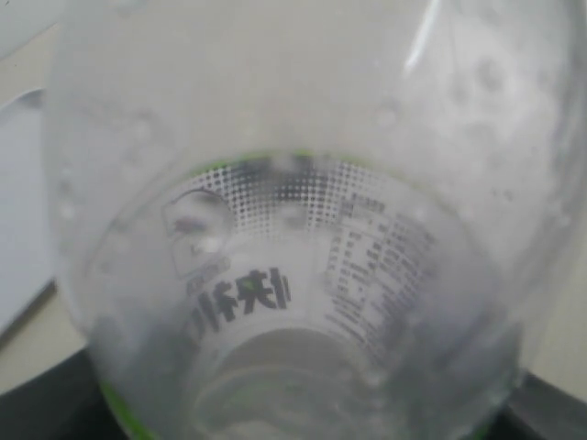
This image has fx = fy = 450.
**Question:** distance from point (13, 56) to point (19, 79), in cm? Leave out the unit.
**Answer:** 5.8

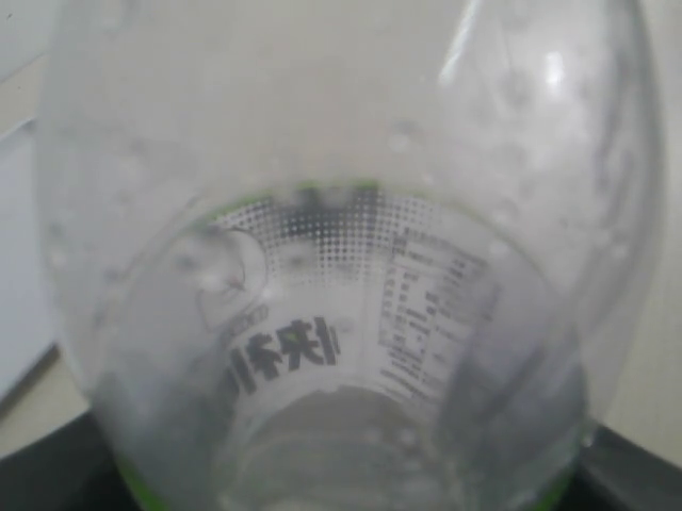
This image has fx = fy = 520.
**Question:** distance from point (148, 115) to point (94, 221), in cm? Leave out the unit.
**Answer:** 9.5

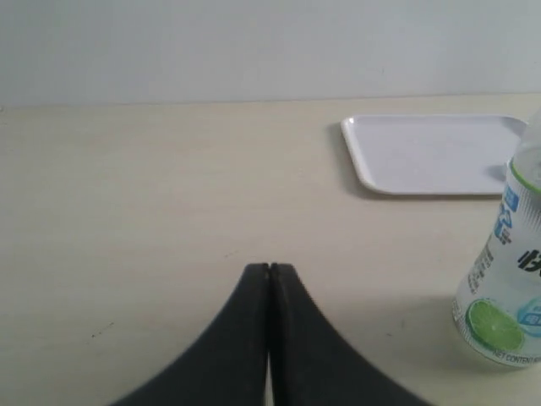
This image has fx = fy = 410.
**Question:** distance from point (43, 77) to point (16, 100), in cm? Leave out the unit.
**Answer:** 6.2

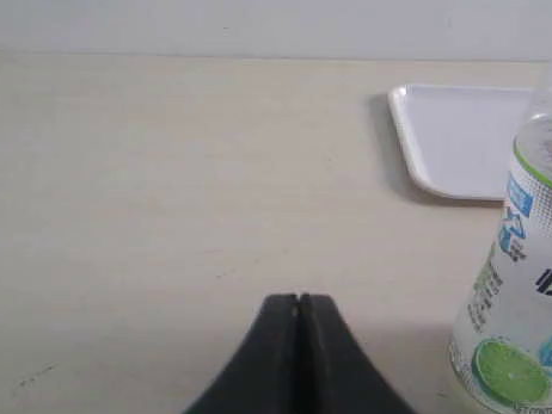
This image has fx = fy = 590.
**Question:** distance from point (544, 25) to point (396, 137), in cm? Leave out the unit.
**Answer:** 27.0

